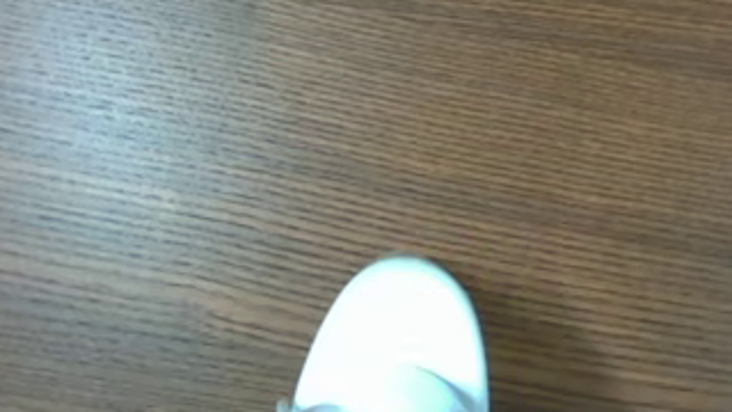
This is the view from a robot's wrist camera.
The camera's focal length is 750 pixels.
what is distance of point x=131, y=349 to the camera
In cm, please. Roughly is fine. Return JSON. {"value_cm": 22}
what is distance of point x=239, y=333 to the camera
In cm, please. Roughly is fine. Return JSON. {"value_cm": 22}
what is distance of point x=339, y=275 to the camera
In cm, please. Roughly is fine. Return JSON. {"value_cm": 22}
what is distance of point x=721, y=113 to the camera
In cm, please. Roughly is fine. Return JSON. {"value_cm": 21}
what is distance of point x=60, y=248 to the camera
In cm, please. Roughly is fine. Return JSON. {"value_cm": 22}
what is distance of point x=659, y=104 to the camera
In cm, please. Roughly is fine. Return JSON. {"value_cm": 21}
